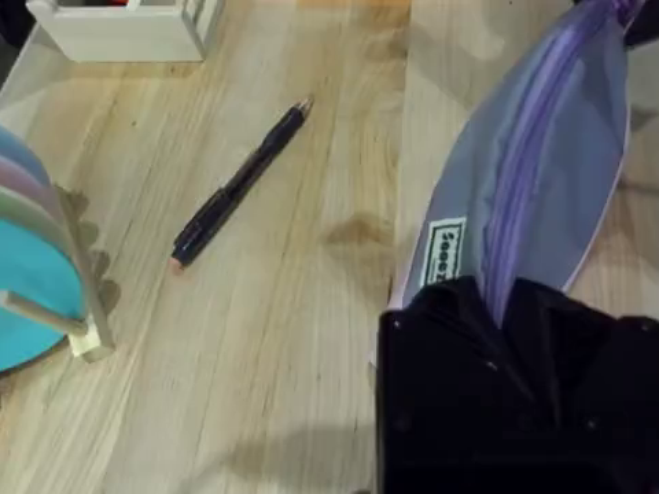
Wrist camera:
Prompt: Guess how far the plate rack at (44, 314) is from the lens. Report lengths in mm. Use a full sentence.
Response: Along the camera's viewing axis, the plate rack at (44, 314) is 257 millimetres out.

Prompt: Which is closer: the spot at (140, 168), the spot at (648, 122)? Use a full sentence.
Response: Checking the spot at (140, 168) against the spot at (648, 122), the one with less depth is the spot at (648, 122).

Prompt: Find the depth of the spot at (150, 345). Report lengths in mm. Use a full sentence.
Response: From the viewpoint of this photo, the spot at (150, 345) is 291 millimetres away.

